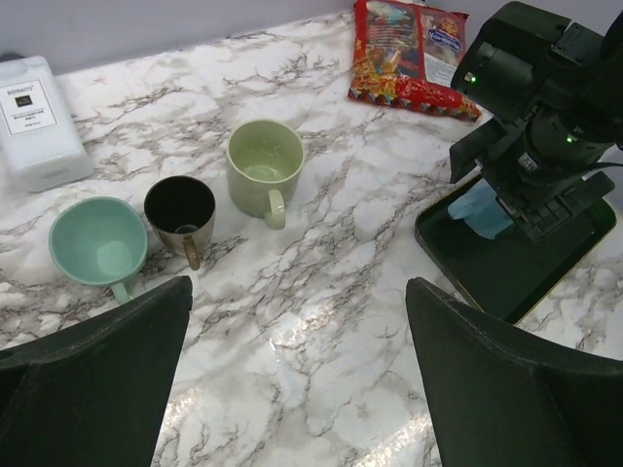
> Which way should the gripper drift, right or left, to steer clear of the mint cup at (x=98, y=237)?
right
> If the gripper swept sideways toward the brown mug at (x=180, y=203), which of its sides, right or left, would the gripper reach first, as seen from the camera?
right
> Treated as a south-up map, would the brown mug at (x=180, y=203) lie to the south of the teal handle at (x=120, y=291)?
yes
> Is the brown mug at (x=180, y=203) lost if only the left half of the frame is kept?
no
